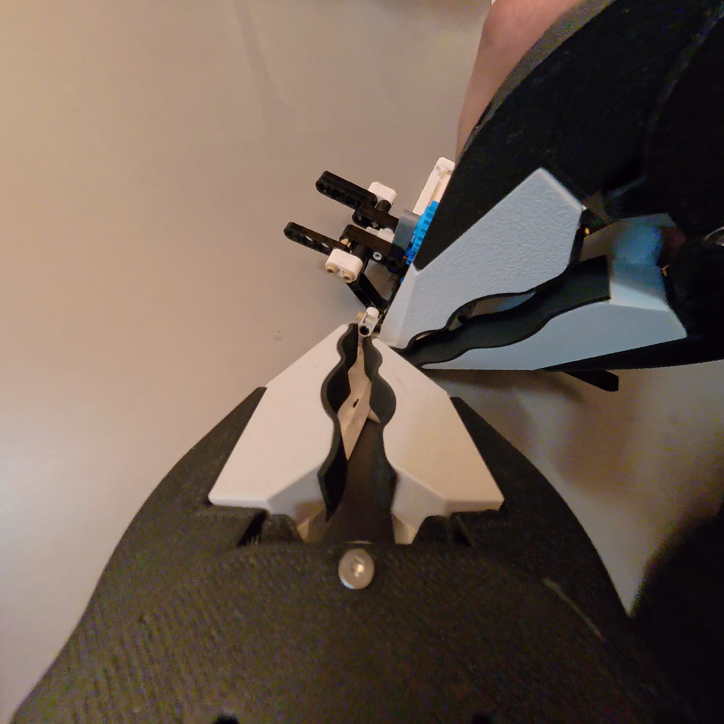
Measured from the camera, the point at <657, 540> is 19.0 cm away.
The front-to-back separation from the point at <65, 523> back to the point at <548, 426> is 8.1 cm.
The 3D distance between the point at <16, 58> and the point at <548, 426> comes to 34.8 cm.
Depth-wise, of the point at <378, 540> and the point at <304, 260>, the nearer is the point at <378, 540>.
The point at <16, 58> lies at roughly 15.2 cm from the camera.
The camera's distance to the point at <316, 604> comes out to 4.6 cm.
